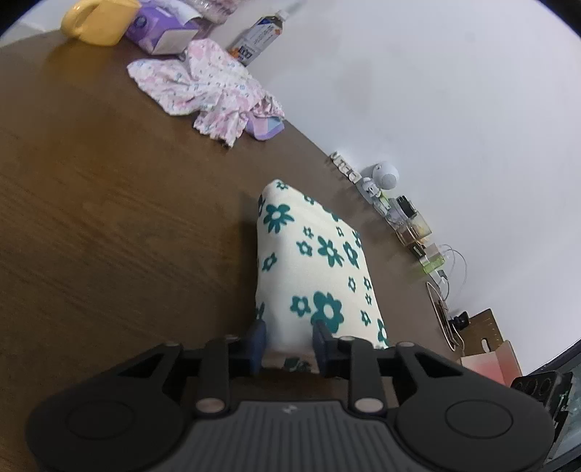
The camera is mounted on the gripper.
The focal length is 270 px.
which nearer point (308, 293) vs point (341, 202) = point (308, 293)
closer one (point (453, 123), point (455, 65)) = point (455, 65)
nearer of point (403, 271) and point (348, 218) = point (348, 218)
